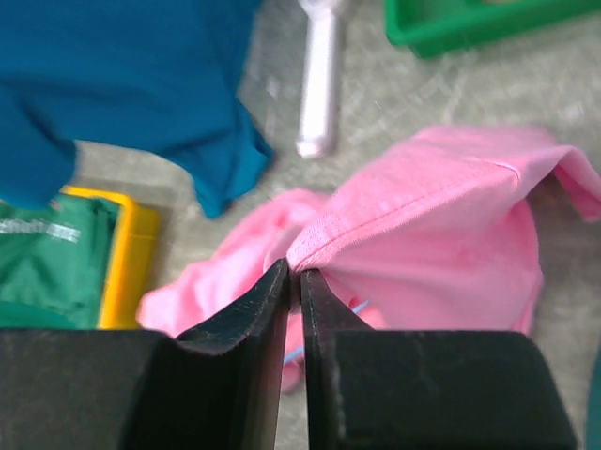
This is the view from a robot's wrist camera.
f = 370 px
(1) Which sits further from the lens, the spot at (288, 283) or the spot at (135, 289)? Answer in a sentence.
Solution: The spot at (135, 289) is further away.
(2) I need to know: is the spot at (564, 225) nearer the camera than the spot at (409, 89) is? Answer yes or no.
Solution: yes
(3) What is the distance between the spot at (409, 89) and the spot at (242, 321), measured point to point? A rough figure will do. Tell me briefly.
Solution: roughly 34 centimeters
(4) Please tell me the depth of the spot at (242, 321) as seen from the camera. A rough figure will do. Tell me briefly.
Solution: Close to 9 centimeters.
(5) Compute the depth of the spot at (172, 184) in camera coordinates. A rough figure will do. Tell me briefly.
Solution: Depth: 51 centimeters.
